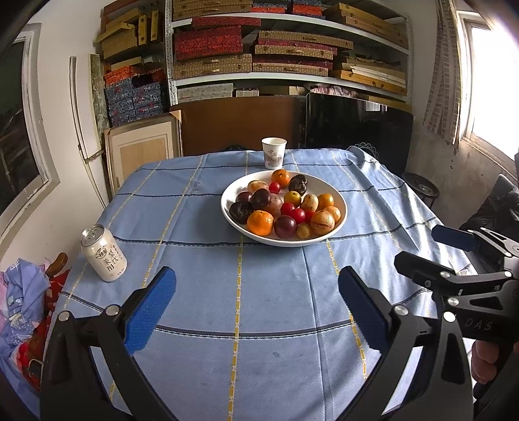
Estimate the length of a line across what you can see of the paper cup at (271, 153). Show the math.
Physical size ≈ 6.2 cm
Edge pixels: (263, 153), (284, 153)
Size in the image = 284 - 263 = 21 px
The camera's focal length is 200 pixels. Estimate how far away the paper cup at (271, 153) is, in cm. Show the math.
Distance from the camera = focal length × physical size / size in the image = 200 × 6.2 / 21 = 59.0 cm
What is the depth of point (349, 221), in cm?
39.7
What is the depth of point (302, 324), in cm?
23.3
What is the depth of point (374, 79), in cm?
105.6
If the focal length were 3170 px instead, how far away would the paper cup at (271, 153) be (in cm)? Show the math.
Distance from the camera = focal length × physical size / size in the image = 3170 × 6.2 / 21 = 935.9 cm
